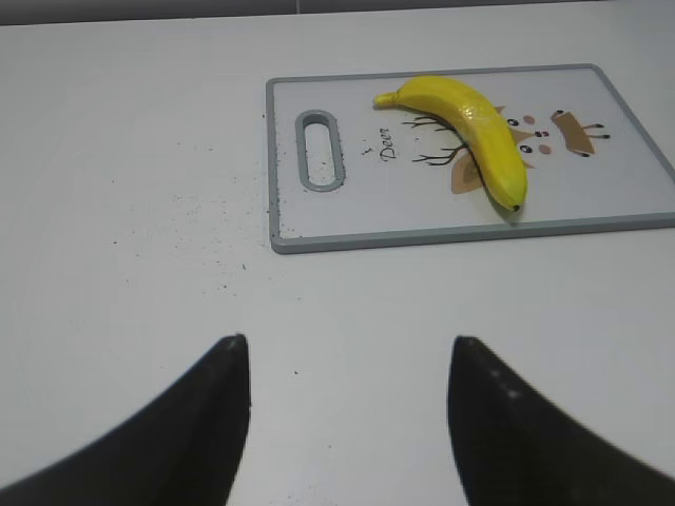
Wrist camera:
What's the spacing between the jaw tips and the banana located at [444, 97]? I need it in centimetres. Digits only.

41

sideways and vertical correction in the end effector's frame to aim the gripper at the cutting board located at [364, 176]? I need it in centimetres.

2 right, 4 down

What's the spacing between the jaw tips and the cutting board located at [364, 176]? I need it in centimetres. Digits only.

35

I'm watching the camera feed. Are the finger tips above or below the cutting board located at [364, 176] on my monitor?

below

